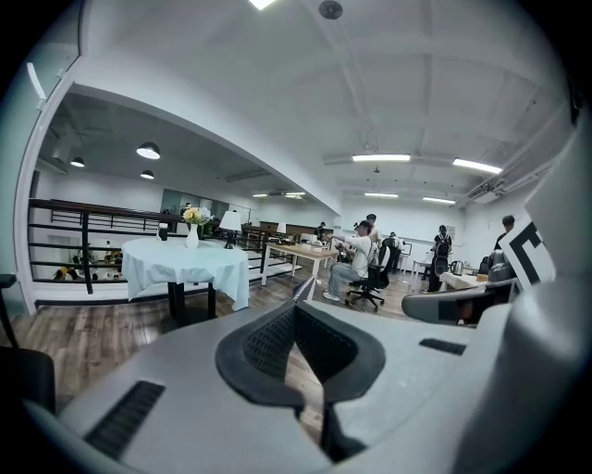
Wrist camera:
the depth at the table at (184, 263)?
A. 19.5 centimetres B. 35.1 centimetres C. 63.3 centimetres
C. 63.3 centimetres
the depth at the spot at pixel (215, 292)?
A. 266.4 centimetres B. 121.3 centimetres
B. 121.3 centimetres
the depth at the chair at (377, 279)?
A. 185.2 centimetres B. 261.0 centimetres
A. 185.2 centimetres
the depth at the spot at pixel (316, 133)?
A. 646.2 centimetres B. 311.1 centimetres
B. 311.1 centimetres
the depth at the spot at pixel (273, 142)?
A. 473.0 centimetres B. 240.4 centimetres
B. 240.4 centimetres
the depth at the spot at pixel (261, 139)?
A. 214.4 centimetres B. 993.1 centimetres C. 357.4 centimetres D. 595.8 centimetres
A. 214.4 centimetres
